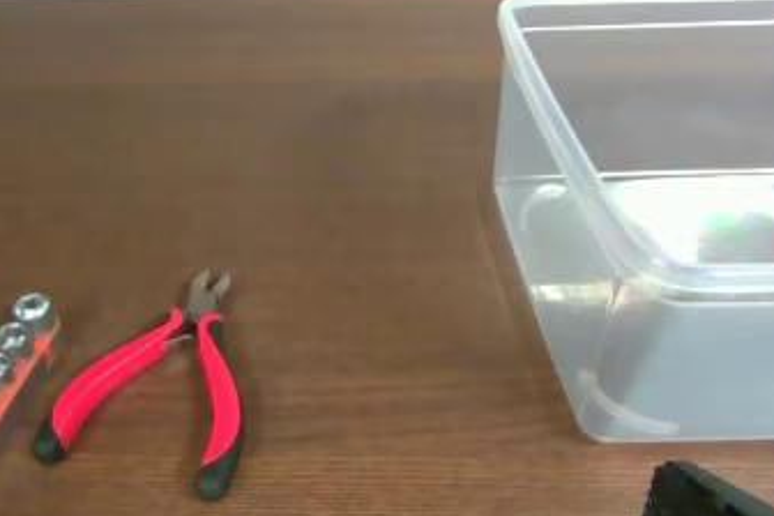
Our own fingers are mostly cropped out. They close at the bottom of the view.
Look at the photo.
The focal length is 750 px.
Input: What is the Euclidean distance from the gripper fingertips to the red pliers?
(A) 224 millimetres
(B) 457 millimetres
(C) 110 millimetres
(D) 54 millimetres
Output: A
Input: If the hand keeps moving straight where it points, how far until the fingertips are level with the container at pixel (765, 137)?
(A) 180 millimetres
(B) 292 millimetres
(C) 68 millimetres
(D) 111 millimetres
Output: B
Input: What's the sideways correction so the jaws line up with the container?
(A) left 239 millimetres
(B) right 239 millimetres
Output: B
